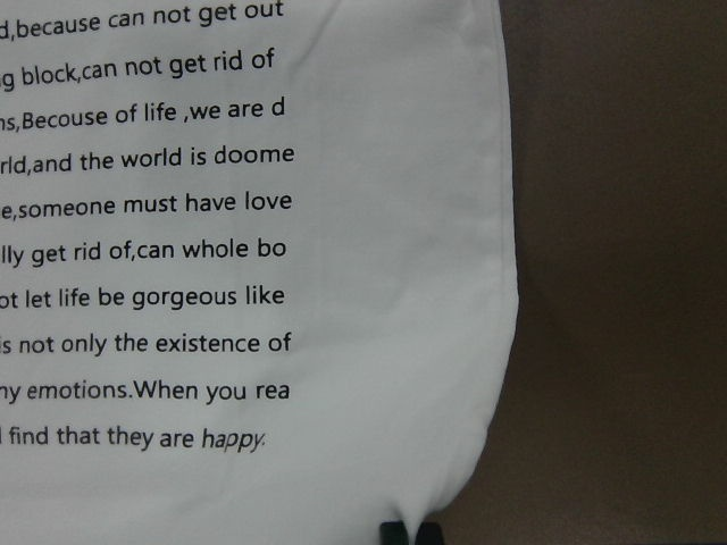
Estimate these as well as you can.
How far into the scene is the spot at (532, 338), counting from the camera? Answer in cm. Return JSON.
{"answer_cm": 24}
Is the spot at (327, 240) more than 12 centimetres from where the picture was taken? Return JSON.
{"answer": true}
Determine the distance from the spot at (535, 219) to the spot at (499, 385). Answer in cm. Return JSON.
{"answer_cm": 8}
Estimate the camera's range to the spot at (178, 310). Answer in cm. Return JSON.
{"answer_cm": 25}
Work out how far the spot at (456, 287) is from the camera's viewpoint. Answer in cm. Return JSON.
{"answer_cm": 24}
Roughly how far is the spot at (327, 240) from the spot at (532, 338) in the actual scene? Answer in cm. Return JSON.
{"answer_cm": 10}
